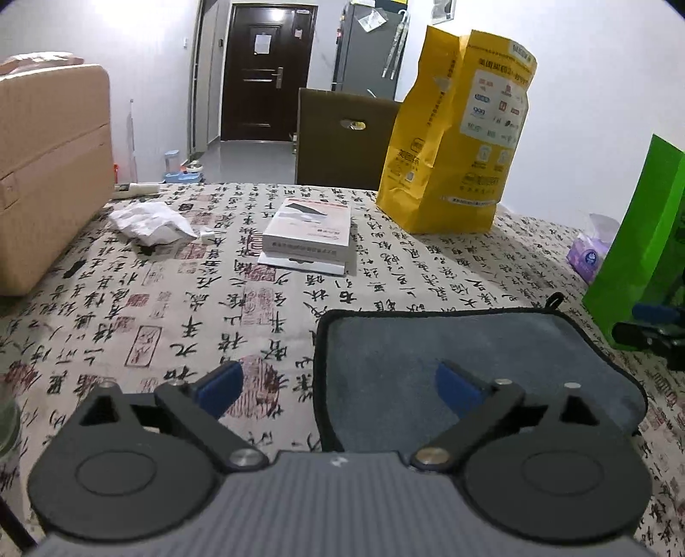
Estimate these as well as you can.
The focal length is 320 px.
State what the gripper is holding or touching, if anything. Nothing that can be seen.
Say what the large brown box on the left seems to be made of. It seems to be made of cardboard.
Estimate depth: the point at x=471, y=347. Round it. 25 centimetres
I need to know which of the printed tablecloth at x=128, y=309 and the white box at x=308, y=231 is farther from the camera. The white box
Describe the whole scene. A table covered with a cloth printed with dark characters and reddish patches fills most of the view, with a dark-edged grey mat, a small box, a crumpled white tissue and a tall yellow bag on it. A large brown box stands at the left and something bright green is at the right. Behind the table are white walls and a dark door, with black and grey gripper parts in the foreground.
